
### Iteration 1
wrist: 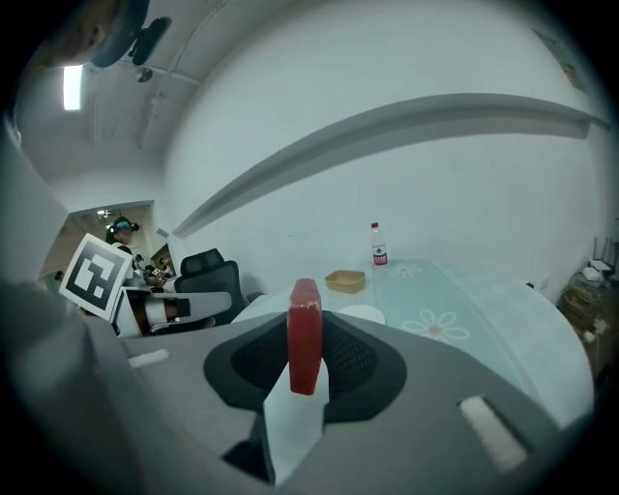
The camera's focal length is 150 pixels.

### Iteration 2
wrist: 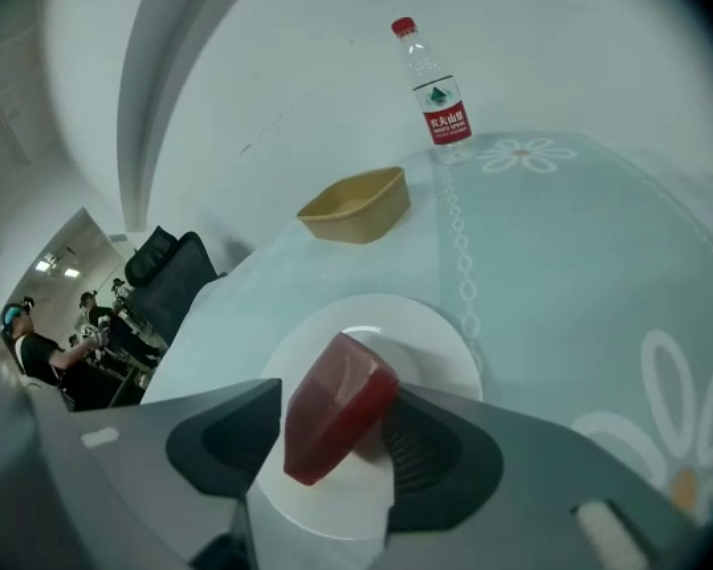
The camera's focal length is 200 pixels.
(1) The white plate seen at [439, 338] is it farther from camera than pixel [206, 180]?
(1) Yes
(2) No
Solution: 2
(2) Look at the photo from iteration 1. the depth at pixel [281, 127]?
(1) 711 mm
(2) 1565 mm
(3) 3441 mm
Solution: 1
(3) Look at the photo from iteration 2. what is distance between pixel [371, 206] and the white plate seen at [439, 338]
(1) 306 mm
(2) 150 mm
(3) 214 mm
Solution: 2
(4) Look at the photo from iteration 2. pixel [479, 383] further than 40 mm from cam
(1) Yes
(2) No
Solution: 1
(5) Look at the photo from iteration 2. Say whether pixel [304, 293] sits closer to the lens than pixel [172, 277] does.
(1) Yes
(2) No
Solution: 1
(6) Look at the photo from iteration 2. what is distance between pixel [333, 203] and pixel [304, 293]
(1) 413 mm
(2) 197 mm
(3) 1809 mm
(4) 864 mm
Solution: 2
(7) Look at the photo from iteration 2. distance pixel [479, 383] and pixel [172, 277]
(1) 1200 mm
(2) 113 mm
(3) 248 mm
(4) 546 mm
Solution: 1
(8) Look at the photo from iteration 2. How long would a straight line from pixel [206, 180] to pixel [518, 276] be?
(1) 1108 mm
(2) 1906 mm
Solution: 1
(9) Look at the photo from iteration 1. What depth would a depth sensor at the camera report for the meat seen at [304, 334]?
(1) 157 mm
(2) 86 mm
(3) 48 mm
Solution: 2
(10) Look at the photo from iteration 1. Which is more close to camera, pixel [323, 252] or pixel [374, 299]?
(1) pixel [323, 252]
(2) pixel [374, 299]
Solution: 2
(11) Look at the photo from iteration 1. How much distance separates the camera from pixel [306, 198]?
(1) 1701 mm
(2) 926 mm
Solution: 2
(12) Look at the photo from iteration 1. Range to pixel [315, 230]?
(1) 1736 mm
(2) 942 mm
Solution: 2
